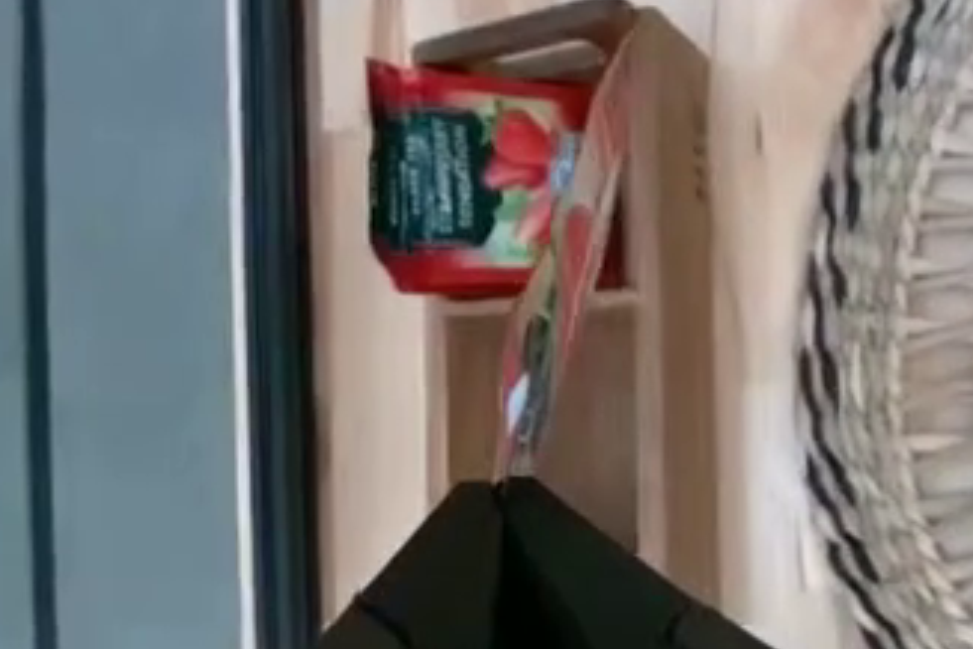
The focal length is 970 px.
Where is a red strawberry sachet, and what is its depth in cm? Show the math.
Location: (477, 132)
Edge pixels: (457, 295), (481, 76)
Size in the image = sqrt((481 - 457)^2 + (295 - 76)^2) = 220 px
Physical size ≈ 6.7 cm
Distance = focal length * physical size / size in the image = 970 * 6.7 / 220 = 29.5 cm
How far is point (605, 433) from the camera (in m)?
0.314
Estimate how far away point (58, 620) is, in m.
1.865
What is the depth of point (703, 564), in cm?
28.7
